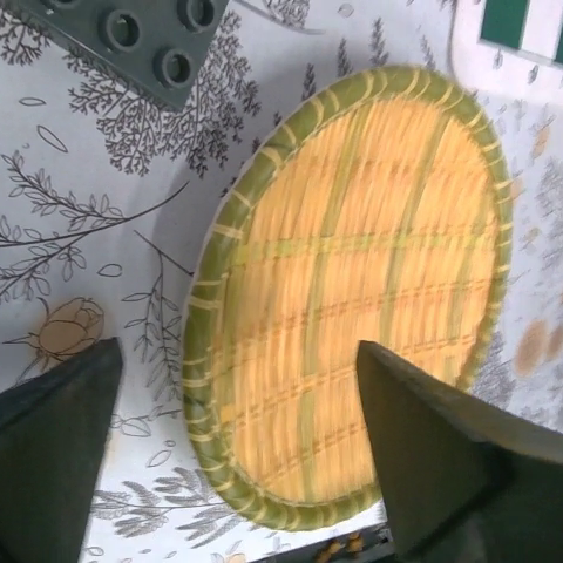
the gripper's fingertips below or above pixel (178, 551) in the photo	Above.
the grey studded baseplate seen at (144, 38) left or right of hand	Left.
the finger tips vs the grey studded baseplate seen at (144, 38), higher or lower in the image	Lower.
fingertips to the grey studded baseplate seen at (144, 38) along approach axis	1.8 in.
